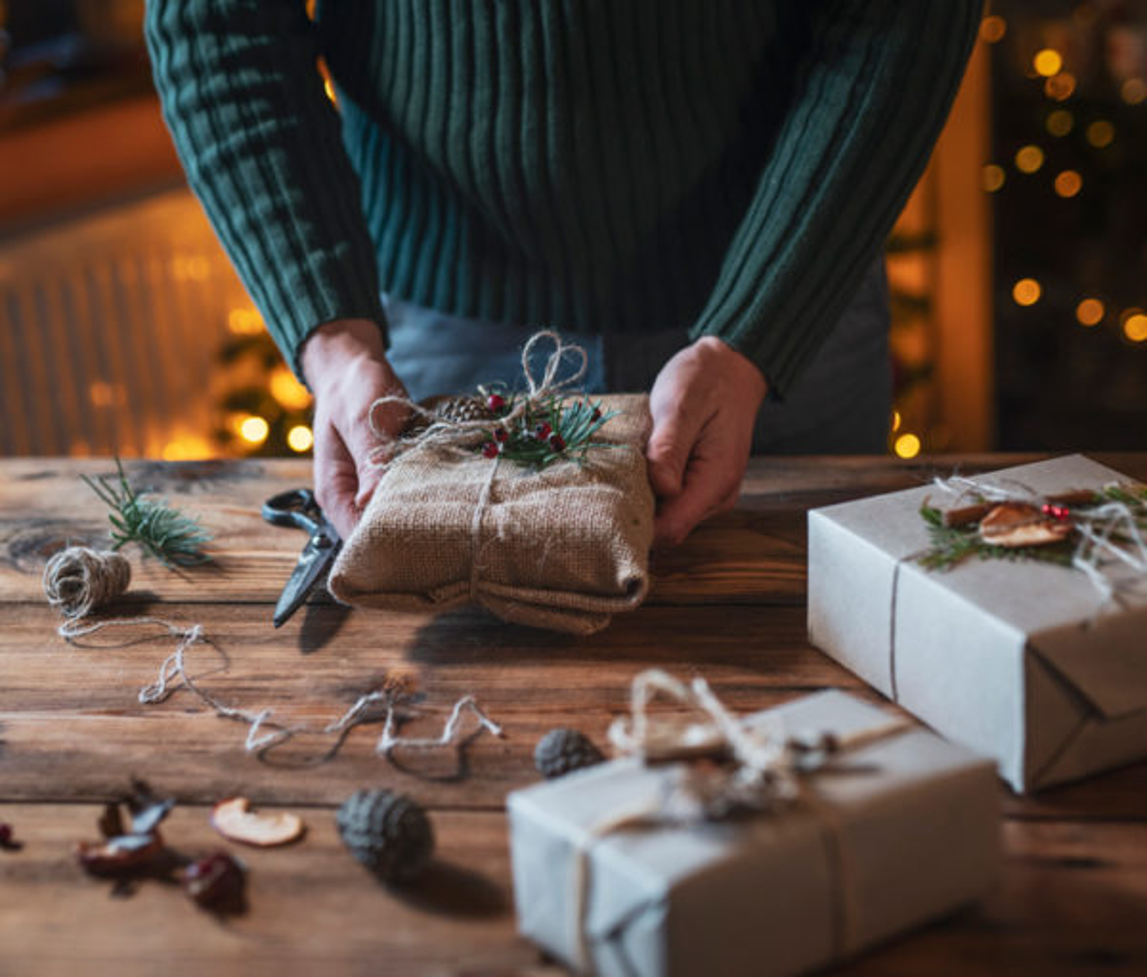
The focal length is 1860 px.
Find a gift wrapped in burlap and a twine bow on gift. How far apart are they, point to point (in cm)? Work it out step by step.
Gift wrapped in burlap: at (509, 532), depth ~ 123.4 cm
Twine bow on gift: at (482, 425), depth ~ 133.4 cm
Gap in the image plane ~ 7.8 cm
Depth gap = 133.4 - 123.4 = 10.0 cm
Straight-line distance = sqrt(gap in the image plane**2 + depth gap**2) = sqrt(7.8**2 + 10.0**2) = 12.7 cm
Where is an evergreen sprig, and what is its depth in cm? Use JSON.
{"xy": [545, 431], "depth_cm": 132.5}
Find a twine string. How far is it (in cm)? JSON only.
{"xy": [109, 582], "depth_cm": 133.4}
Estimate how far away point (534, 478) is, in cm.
127.1
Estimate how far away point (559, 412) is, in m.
1.348
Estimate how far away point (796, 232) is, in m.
1.447
